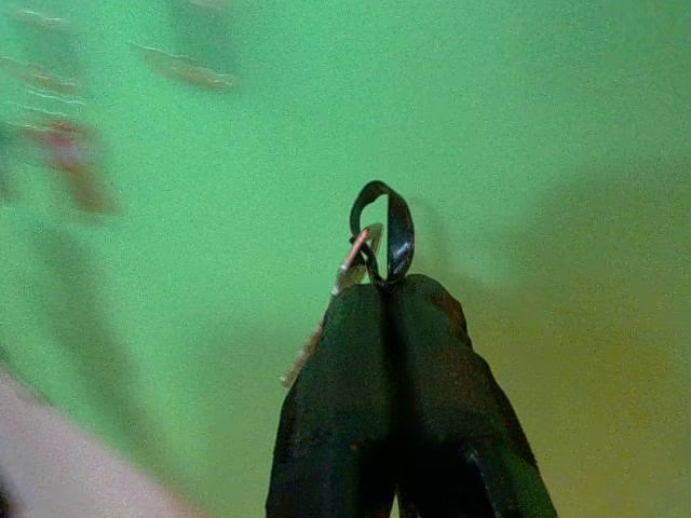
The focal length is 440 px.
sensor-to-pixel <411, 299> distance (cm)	8.2
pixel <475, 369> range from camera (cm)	6.7
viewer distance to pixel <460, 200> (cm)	10.7
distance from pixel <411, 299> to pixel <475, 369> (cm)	1.9
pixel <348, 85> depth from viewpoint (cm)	11.5
